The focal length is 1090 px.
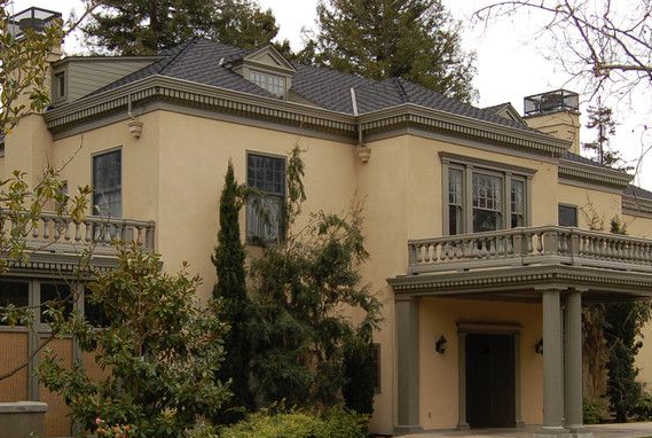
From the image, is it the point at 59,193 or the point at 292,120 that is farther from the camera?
the point at 292,120

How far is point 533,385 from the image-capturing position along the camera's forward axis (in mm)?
28750

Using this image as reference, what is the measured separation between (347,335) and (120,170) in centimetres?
611

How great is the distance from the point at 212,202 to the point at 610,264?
8978 mm

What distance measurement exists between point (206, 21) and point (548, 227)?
28.2m

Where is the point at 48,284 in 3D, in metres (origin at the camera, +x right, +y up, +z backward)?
(-5.52, -1.31, -21.33)

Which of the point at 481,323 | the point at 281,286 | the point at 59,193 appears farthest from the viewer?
the point at 481,323

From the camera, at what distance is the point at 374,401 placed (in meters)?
25.1

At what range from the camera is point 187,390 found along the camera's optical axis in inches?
659

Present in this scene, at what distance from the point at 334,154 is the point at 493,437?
756cm

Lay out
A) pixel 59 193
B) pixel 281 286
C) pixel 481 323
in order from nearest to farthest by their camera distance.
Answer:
pixel 59 193 → pixel 281 286 → pixel 481 323

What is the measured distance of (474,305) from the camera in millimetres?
27197

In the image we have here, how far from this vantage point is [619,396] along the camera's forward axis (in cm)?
3065

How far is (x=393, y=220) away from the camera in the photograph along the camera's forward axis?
2591 centimetres

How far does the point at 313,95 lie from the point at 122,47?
21.3 metres

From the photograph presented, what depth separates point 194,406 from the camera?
1740cm

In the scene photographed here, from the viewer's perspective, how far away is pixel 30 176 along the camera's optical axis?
2592cm

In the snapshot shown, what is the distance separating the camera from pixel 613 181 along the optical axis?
3479cm

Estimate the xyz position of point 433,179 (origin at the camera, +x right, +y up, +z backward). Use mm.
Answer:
(2561, 937, -26273)

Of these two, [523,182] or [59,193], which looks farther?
[523,182]

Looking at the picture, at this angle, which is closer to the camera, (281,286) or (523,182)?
(281,286)

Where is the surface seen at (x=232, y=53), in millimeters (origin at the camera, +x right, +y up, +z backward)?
(-2360, 4142, -27373)

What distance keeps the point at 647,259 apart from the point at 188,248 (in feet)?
35.9
